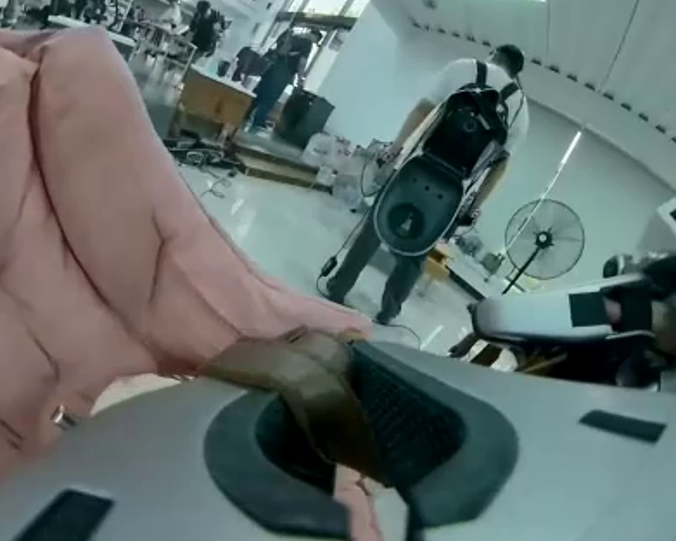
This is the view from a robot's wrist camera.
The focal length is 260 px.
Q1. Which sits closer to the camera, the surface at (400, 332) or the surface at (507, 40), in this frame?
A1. The surface at (400, 332).

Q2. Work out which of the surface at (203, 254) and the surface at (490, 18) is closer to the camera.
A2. The surface at (203, 254).

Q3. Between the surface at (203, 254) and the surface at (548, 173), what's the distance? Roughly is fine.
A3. 3.6 m.

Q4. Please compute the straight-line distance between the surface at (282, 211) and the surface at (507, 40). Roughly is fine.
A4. 3.3 m.

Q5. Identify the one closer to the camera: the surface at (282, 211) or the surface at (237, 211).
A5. The surface at (237, 211).

